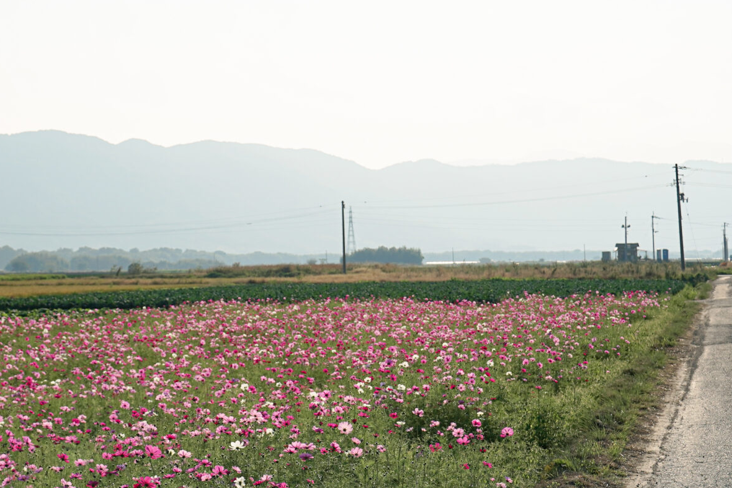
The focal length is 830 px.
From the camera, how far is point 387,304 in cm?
3066

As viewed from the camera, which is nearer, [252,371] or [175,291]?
[252,371]

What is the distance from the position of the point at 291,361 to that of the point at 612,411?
555 cm

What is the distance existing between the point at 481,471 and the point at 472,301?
2778 centimetres

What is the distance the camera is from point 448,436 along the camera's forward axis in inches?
430

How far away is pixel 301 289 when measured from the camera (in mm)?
43585

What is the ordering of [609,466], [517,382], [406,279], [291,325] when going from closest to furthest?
1. [609,466]
2. [517,382]
3. [291,325]
4. [406,279]

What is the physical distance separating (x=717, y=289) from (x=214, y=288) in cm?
3318

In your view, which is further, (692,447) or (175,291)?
(175,291)

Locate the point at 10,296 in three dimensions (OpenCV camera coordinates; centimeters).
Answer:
(-2140, 327, 4786)

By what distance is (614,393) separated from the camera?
1527cm

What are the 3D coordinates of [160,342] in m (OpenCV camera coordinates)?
(-4.57, 2.20, 18.16)

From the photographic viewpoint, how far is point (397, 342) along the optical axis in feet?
58.3

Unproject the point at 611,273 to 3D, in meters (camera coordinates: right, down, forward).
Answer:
(20.04, 2.35, 73.83)

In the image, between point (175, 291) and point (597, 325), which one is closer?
point (597, 325)

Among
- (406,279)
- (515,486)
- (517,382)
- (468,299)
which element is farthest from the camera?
(406,279)

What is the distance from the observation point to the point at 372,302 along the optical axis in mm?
32411

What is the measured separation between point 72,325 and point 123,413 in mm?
12676

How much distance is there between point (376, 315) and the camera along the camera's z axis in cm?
2381

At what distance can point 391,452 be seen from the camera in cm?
885

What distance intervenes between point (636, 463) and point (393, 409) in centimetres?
305

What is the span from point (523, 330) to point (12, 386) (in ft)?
39.0

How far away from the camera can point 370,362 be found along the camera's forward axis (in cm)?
1482
